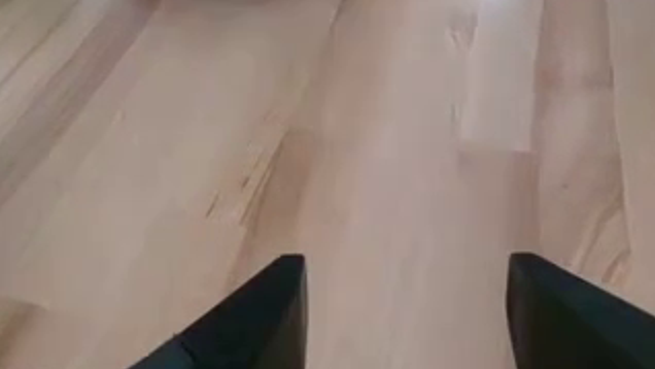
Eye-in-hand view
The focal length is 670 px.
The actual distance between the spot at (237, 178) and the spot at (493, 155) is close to 14.3 centimeters.
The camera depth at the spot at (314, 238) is 32.7 centimeters.
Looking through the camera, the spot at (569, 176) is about 36.9 centimeters away.
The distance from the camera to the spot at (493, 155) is 37.4 centimeters.
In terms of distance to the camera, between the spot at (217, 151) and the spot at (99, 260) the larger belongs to the spot at (217, 151).
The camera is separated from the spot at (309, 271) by 31.4 centimeters.
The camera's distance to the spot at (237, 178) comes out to 34.9 centimeters.
